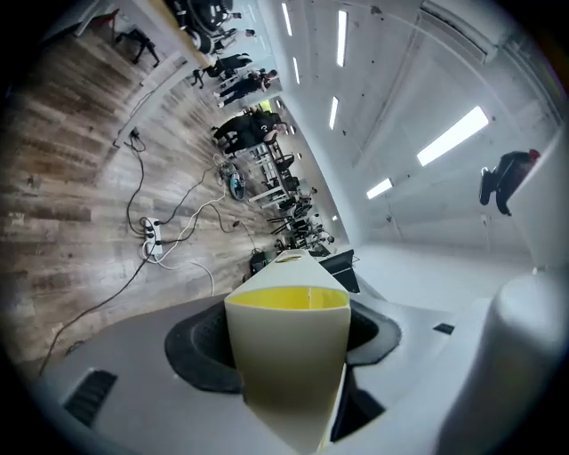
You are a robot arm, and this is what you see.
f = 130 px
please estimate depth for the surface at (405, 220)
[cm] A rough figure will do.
Approximately 266 centimeters.
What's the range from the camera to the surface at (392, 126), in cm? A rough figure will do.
Looks like 203 centimeters.
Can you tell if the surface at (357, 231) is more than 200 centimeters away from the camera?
yes
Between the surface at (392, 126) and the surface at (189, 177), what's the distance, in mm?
3753 millimeters
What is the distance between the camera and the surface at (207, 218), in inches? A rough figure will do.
About 48 inches.
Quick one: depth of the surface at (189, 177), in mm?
The camera is 1110 millimeters from the surface at (189, 177).
